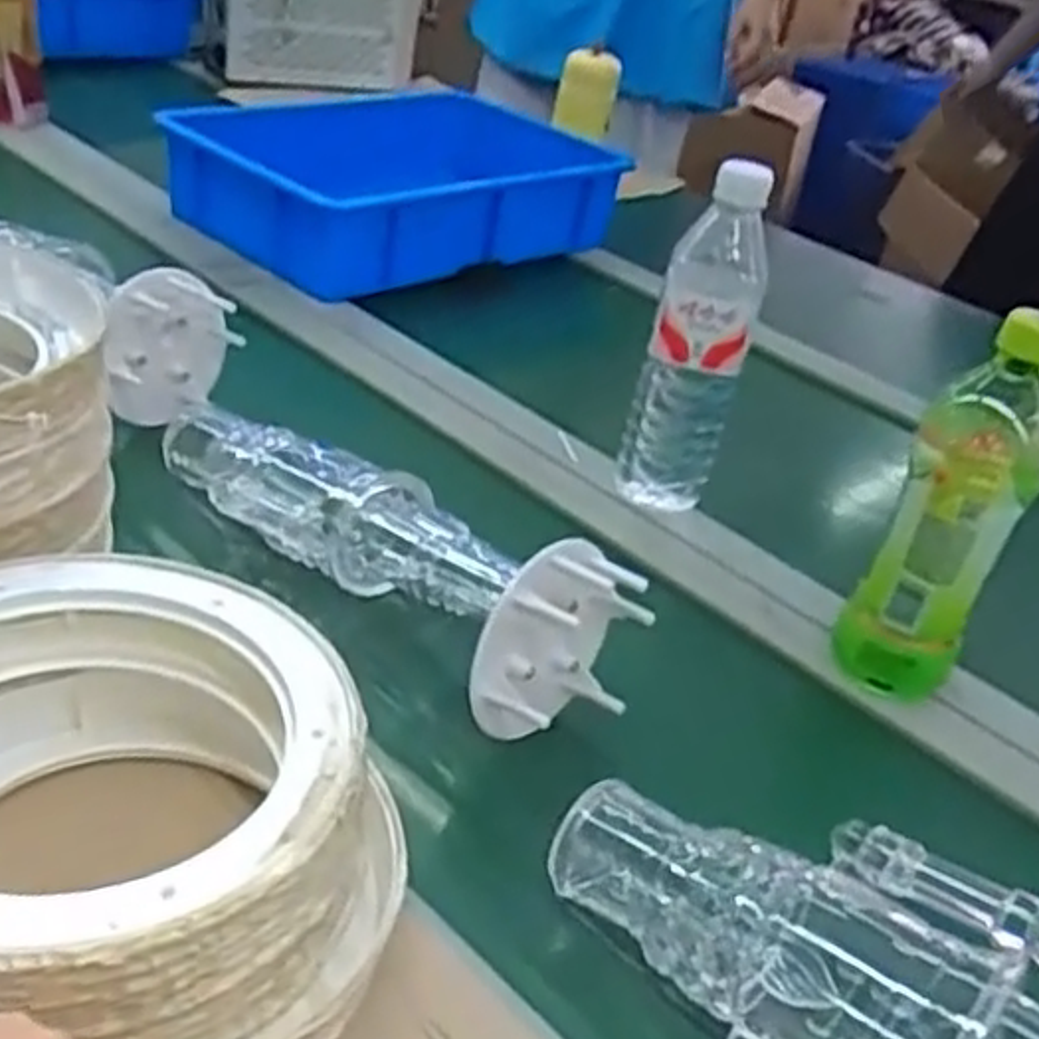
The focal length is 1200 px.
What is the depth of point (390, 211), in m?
1.122
